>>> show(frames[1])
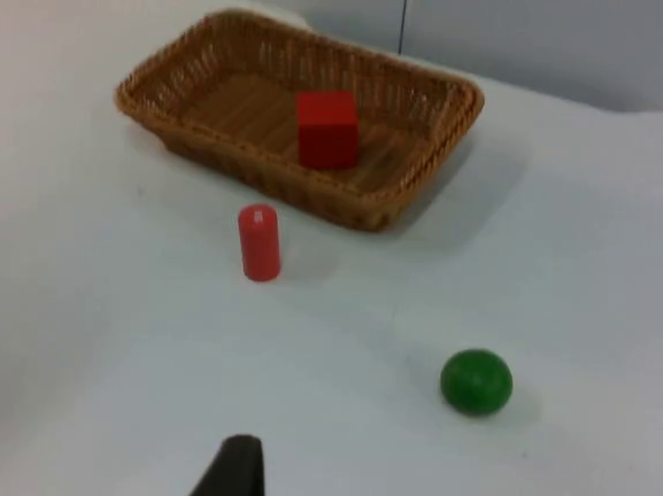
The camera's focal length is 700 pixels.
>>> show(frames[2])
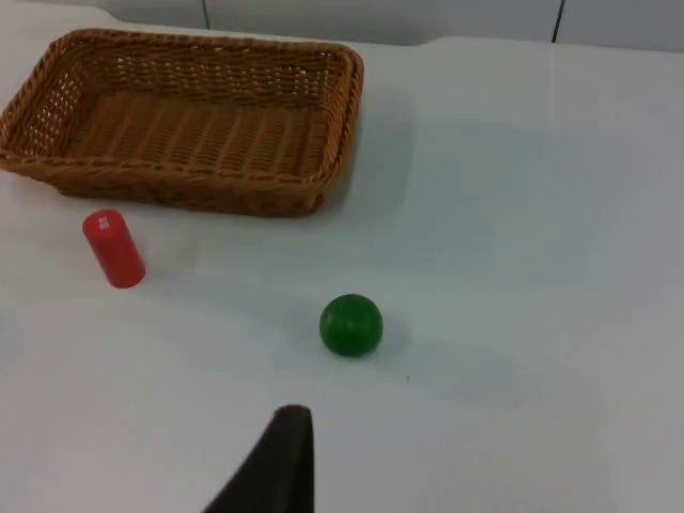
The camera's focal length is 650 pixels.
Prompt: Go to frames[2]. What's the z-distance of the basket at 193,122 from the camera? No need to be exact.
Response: About 25 inches.

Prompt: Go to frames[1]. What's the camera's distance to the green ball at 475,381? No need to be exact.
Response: About 17 inches.

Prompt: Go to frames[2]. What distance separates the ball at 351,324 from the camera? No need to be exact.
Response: About 17 inches.

